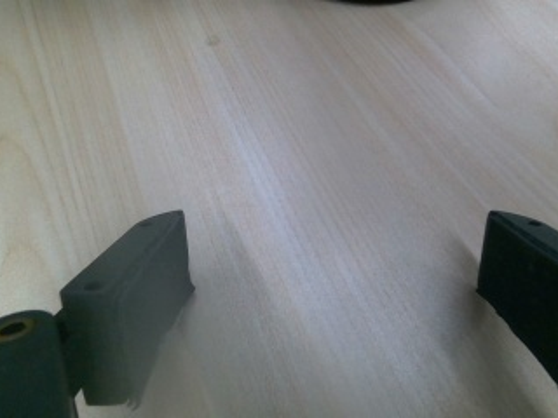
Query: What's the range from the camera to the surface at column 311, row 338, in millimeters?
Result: Looks like 98 mm.
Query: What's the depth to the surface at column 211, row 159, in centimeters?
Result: Roughly 12.6 cm from the viewpoint.
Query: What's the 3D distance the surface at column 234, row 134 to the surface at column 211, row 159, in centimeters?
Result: About 1.2 cm.
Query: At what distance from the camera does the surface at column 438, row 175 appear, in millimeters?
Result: The camera is 120 mm from the surface at column 438, row 175.
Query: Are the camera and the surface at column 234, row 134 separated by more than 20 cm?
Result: No.
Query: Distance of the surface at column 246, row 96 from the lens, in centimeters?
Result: 13.9 cm.
